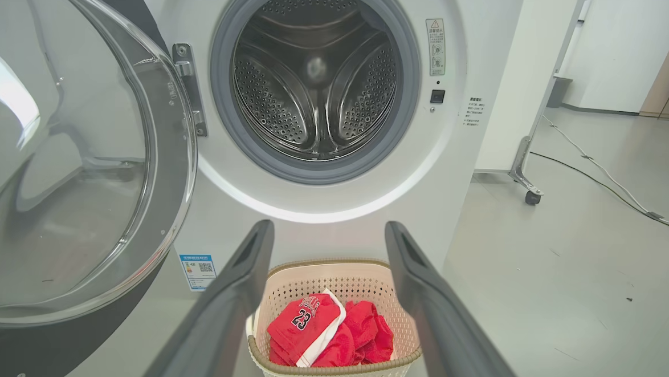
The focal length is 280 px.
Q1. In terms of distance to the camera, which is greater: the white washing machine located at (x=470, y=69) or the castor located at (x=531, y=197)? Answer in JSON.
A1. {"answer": "castor"}

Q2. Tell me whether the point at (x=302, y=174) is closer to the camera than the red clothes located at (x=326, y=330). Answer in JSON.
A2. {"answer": false}

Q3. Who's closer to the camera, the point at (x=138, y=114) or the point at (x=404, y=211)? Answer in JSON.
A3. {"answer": "point at (x=138, y=114)"}

